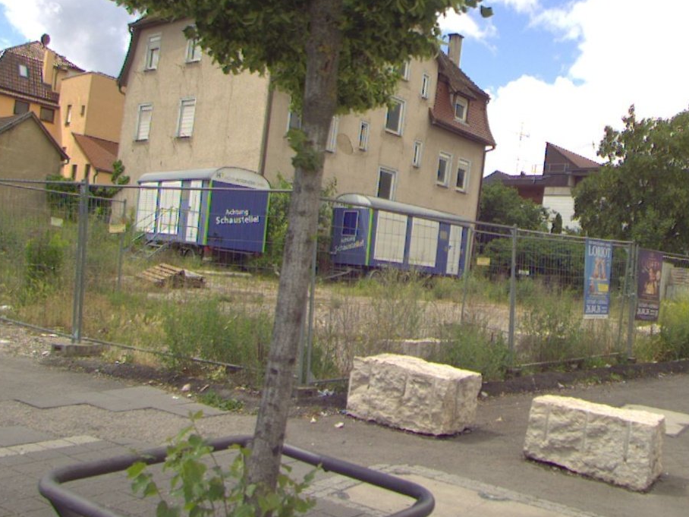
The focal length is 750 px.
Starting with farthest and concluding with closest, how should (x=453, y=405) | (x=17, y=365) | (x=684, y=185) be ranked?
(x=684, y=185) → (x=17, y=365) → (x=453, y=405)

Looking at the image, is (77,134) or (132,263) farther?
(77,134)

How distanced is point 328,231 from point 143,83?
33.3 metres

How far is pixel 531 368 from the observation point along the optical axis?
10170mm

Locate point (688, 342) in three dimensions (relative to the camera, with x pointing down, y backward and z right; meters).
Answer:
(1.49, -13.22, 6.38)

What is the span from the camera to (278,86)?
165 inches

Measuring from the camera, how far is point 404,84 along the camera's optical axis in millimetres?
4331

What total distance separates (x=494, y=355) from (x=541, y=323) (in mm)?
1568

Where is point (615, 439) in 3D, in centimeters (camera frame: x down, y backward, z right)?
(135, -555, 210)

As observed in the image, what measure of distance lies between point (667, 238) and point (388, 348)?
125ft

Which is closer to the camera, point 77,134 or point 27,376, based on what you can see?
point 27,376

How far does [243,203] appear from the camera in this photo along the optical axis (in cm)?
2435

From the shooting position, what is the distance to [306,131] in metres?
2.85

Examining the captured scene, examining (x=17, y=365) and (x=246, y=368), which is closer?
(x=246, y=368)

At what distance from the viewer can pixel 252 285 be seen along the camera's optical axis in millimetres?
21460

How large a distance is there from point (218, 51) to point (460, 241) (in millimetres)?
26877

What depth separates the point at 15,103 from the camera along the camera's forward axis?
201 feet

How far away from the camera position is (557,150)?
63.0m

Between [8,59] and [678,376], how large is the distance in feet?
206

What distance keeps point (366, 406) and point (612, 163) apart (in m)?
39.8

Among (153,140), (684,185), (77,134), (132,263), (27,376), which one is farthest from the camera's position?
(77,134)

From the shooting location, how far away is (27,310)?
1164cm

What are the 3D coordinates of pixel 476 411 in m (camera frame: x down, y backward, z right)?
(1.37, -6.80, 1.23)
